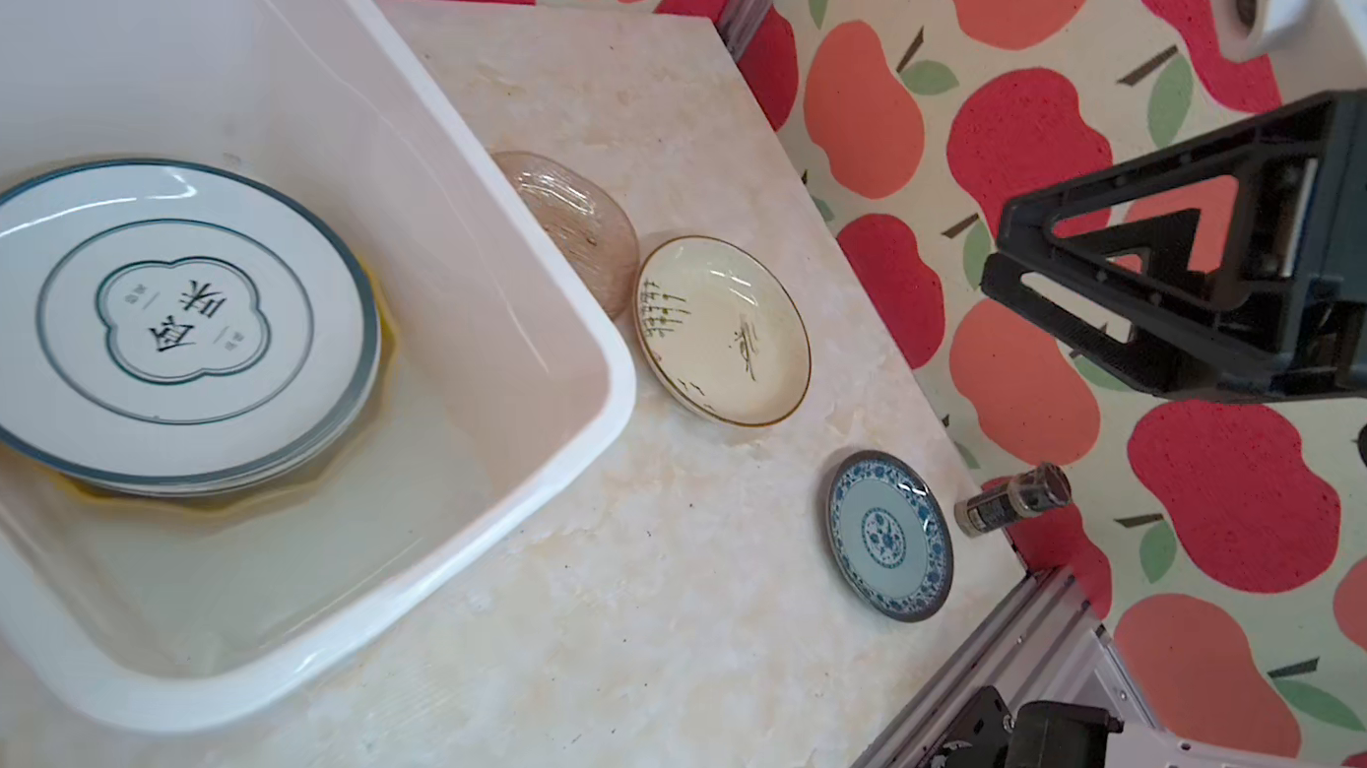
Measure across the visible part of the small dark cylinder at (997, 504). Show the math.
Physical span ~ 11.1 cm
Edge pixels: (957, 519), (1067, 480)
Span in pixels = sqrt((1067 - 957)**2 + (519 - 480)**2) = 117 px
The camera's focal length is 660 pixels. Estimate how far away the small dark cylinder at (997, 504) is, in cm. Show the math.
Depth = focal length * physical span / span in pixels = 660 * 11.1 / 117 = 62.6 cm
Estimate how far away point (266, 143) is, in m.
0.409
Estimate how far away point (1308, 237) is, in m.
0.166
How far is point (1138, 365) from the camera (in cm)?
26.0
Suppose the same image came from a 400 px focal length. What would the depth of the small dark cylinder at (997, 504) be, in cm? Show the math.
Depth = focal length * physical span / span in pixels = 400 * 11.1 / 117 = 37.9 cm
